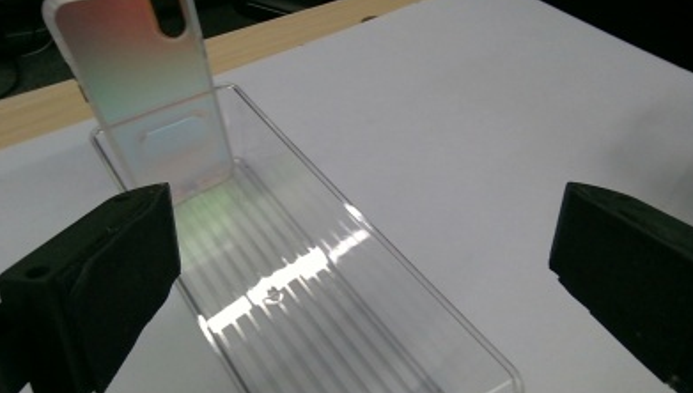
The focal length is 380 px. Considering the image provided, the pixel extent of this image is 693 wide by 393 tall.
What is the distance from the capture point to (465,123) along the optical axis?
0.387 meters

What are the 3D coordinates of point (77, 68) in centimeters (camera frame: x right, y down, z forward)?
(-14.3, -6.8, 19.8)

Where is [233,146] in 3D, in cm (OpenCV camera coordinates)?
(-9.7, -4.3, 32.5)

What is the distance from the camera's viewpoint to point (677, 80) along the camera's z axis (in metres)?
0.496

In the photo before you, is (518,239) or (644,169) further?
(644,169)

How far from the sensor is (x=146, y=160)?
0.259m

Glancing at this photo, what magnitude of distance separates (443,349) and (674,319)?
0.192 m

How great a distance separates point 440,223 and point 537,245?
3.08 inches

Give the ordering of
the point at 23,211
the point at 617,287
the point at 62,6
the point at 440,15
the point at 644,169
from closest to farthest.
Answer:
the point at 617,287, the point at 62,6, the point at 23,211, the point at 644,169, the point at 440,15

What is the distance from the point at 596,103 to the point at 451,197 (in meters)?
0.255

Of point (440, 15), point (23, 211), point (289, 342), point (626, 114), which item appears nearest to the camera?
point (289, 342)

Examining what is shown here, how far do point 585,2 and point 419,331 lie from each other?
68.6 centimetres

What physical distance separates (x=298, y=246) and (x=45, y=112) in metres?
0.284

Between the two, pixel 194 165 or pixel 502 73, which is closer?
pixel 194 165

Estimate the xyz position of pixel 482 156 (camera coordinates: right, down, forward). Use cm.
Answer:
(12.7, -3.7, 35.9)

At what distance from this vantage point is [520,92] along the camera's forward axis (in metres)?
0.435

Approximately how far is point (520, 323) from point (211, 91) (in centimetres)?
26.3

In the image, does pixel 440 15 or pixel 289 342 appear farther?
pixel 440 15

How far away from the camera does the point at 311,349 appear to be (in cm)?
23.0

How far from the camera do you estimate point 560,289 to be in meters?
0.281

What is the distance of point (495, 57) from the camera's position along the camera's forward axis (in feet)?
1.560

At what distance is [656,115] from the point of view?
441 millimetres

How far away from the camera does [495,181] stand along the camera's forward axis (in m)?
0.341
